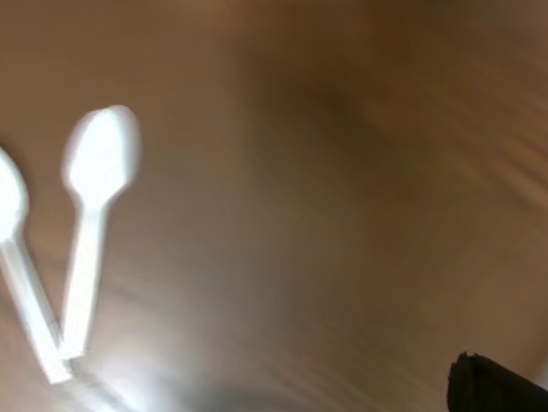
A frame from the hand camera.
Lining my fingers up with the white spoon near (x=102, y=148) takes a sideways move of 2.8 inches left.
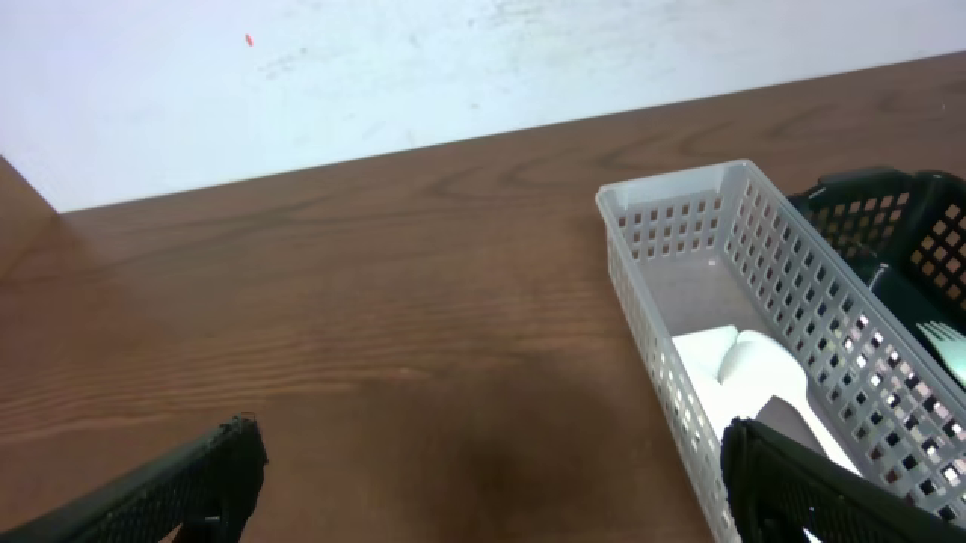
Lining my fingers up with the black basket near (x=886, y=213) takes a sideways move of 11.8 inches right.
